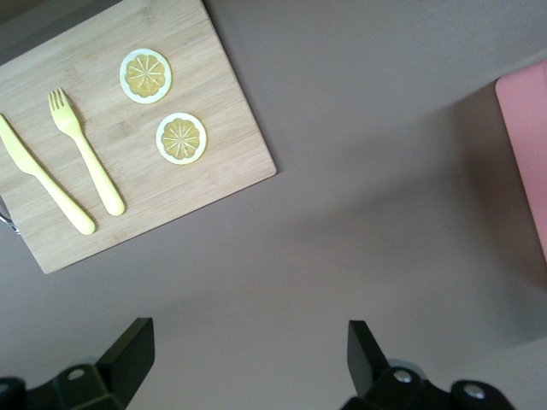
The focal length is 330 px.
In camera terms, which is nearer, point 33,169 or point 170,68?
point 170,68

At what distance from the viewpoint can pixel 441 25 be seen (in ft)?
1.191

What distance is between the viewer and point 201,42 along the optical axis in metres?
0.362

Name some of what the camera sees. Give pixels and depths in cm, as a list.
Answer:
- bin (528,145): 35.2 cm

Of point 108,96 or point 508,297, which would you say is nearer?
point 108,96

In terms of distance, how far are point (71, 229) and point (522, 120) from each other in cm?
53.4

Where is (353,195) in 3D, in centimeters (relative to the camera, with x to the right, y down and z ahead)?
(9.5, -1.4, 40.5)

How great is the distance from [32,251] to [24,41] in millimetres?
253

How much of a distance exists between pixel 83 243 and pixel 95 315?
110 millimetres

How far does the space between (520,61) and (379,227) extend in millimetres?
242

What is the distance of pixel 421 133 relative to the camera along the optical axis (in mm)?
388

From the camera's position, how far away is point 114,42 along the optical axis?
365 mm

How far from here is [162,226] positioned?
1.382 feet

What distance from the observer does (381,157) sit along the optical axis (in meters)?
0.395

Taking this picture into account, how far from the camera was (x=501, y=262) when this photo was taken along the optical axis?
417mm

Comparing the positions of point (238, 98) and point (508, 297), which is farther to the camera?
point (508, 297)

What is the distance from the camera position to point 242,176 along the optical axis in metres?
0.392

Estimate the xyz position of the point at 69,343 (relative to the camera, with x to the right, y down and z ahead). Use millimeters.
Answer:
(-290, 193, 461)
